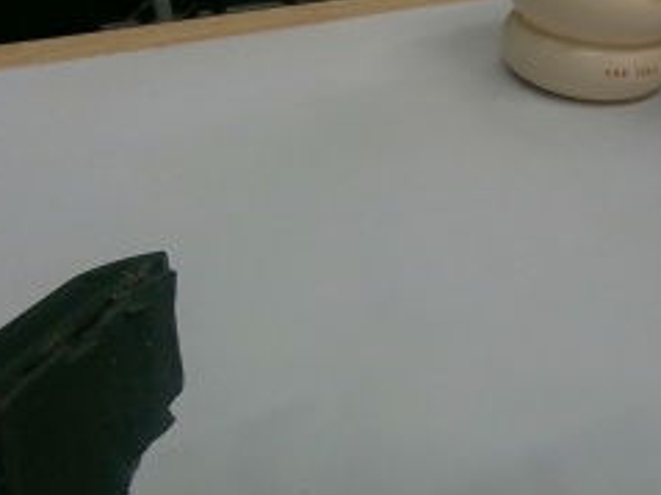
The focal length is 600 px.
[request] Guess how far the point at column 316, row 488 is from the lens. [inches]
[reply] 6.3
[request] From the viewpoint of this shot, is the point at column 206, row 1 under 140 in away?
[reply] yes
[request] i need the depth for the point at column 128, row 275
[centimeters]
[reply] 8.6
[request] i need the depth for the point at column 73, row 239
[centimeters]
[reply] 24.9
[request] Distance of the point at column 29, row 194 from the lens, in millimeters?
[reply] 274
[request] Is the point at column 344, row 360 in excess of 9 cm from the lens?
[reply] yes
